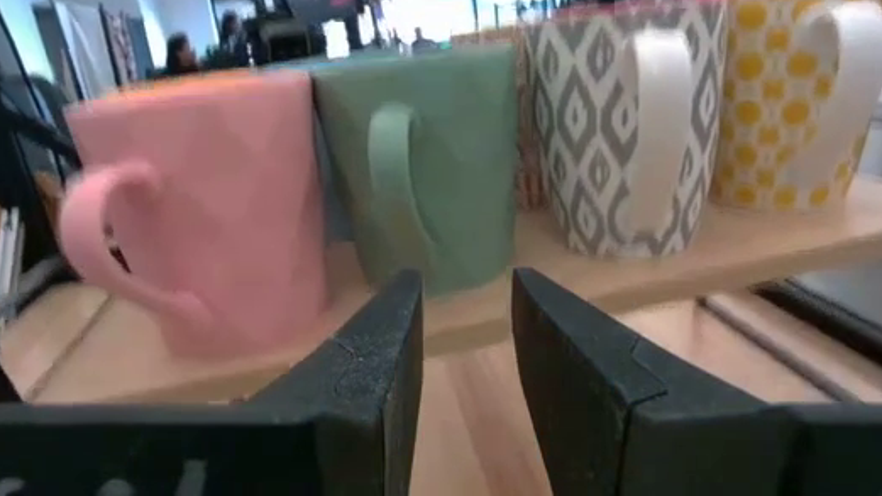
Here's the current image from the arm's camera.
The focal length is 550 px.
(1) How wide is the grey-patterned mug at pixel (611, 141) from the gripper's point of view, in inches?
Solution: roughly 3.0 in
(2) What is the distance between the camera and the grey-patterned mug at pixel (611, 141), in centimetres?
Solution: roughly 21.7 cm
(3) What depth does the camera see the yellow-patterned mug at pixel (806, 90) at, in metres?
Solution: roughly 0.234 m
